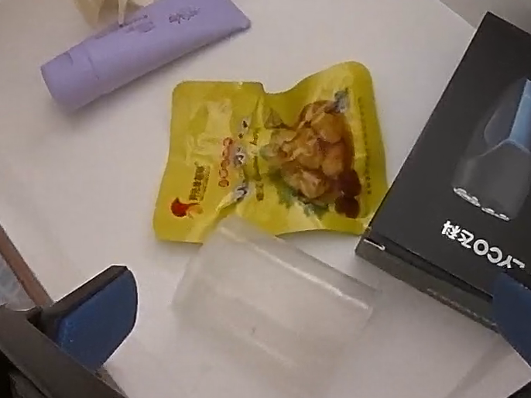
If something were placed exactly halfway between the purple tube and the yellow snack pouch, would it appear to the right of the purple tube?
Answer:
Yes.
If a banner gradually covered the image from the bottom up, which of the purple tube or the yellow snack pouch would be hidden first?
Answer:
The yellow snack pouch.
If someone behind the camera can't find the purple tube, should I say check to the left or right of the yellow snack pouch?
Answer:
Left.
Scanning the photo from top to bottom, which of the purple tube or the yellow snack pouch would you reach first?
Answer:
The purple tube.
